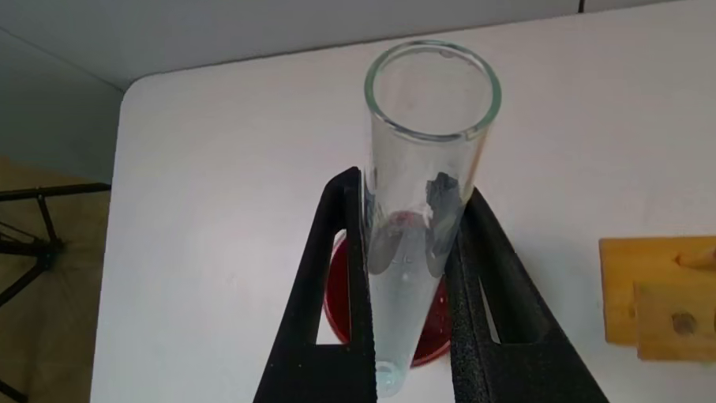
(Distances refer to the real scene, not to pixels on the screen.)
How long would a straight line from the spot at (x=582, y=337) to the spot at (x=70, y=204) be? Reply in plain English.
Somewhere around 157.3 cm.
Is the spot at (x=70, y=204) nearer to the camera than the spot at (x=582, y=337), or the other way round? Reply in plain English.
That would be the spot at (x=582, y=337).
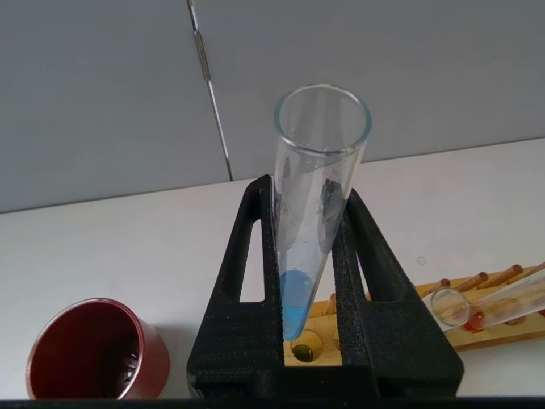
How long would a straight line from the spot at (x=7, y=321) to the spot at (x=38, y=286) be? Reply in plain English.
Somewhere around 4.2 cm.
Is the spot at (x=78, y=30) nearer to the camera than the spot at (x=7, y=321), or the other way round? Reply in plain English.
That would be the spot at (x=78, y=30).
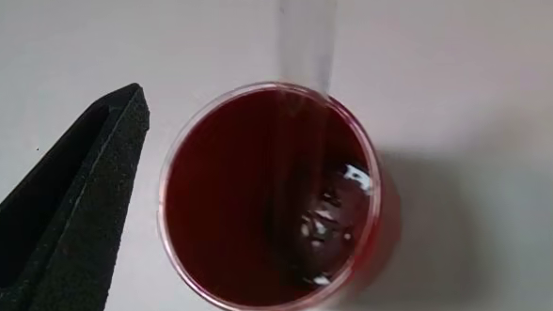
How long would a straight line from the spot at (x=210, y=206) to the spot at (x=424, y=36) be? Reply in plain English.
Somewhere around 14.3 cm.
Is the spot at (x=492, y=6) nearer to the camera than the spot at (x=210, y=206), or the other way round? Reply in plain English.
That would be the spot at (x=210, y=206).
